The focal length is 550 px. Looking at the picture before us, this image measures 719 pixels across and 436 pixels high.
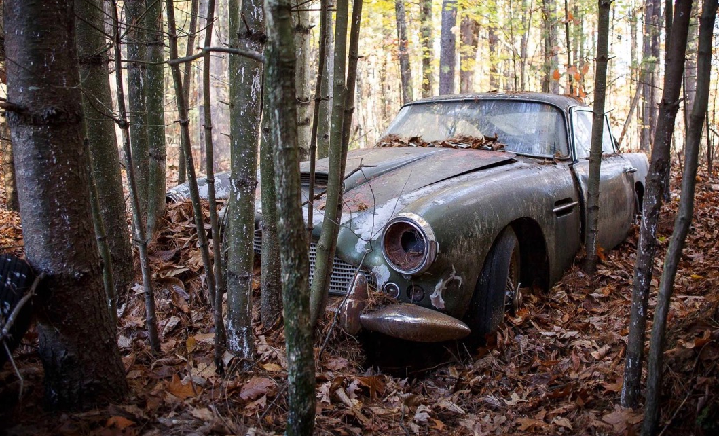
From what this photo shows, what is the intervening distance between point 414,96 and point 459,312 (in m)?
22.8

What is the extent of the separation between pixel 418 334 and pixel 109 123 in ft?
7.44

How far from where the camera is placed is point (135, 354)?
2800mm

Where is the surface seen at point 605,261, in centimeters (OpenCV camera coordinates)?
(214, 37, 484)

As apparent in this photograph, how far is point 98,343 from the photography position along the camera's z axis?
6.86 feet

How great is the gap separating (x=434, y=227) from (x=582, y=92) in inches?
315

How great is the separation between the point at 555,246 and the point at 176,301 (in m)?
2.69

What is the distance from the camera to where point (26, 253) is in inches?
79.1

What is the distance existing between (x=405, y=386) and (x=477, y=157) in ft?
6.37

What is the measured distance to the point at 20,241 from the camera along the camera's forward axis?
4.96 metres

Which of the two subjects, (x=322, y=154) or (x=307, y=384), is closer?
(x=307, y=384)

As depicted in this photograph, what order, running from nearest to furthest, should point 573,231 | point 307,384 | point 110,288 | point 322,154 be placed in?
point 307,384 < point 110,288 < point 573,231 < point 322,154

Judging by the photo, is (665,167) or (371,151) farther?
(371,151)

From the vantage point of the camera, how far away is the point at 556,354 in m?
3.33

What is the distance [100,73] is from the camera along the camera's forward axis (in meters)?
3.35

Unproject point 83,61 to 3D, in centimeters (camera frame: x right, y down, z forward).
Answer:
(-160, -91, 321)

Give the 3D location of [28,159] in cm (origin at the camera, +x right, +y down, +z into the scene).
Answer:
(-116, -20, 194)

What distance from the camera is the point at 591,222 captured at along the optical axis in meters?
4.49

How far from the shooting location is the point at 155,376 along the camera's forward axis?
255cm

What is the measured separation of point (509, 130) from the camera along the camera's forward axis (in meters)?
4.61

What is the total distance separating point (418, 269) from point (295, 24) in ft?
9.72

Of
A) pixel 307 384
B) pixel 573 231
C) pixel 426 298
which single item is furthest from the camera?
pixel 573 231

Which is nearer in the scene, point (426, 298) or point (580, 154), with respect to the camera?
point (426, 298)
